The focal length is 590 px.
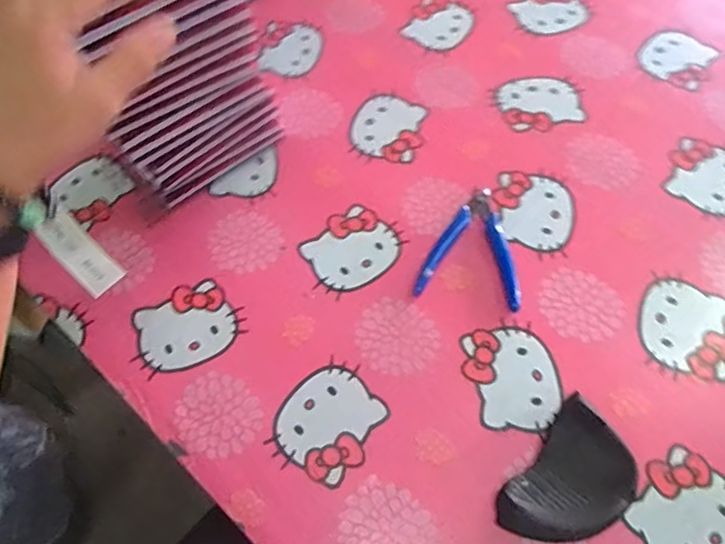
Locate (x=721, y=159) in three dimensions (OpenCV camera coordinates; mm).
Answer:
(333, -104, 548)

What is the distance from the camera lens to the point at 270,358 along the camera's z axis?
0.471 m

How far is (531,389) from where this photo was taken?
1.479 feet

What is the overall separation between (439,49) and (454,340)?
13.28 inches

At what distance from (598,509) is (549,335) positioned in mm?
135

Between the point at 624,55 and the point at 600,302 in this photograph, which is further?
the point at 624,55

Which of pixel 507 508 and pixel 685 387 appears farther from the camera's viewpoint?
pixel 685 387

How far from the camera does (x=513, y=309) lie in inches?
18.92

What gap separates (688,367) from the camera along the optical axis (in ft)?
1.498

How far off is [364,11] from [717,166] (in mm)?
399

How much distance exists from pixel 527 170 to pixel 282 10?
0.340m

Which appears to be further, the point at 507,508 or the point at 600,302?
the point at 600,302

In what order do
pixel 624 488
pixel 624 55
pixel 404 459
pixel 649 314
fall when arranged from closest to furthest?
pixel 624 488
pixel 404 459
pixel 649 314
pixel 624 55

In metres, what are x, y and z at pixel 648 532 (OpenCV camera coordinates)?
(0.194, 0.176, 0.401)

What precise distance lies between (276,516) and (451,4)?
22.14 inches

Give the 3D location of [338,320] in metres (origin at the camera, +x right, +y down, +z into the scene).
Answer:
(-0.020, 0.040, 0.485)

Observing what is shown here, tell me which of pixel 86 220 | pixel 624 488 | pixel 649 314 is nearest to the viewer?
pixel 624 488

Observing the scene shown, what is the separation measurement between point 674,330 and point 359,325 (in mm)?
251

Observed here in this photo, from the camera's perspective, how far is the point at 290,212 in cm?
53.8

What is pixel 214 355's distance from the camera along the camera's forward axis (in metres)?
0.478

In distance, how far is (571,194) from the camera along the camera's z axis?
538mm

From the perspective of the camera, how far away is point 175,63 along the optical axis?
0.444m

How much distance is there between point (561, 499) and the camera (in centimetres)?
39.6
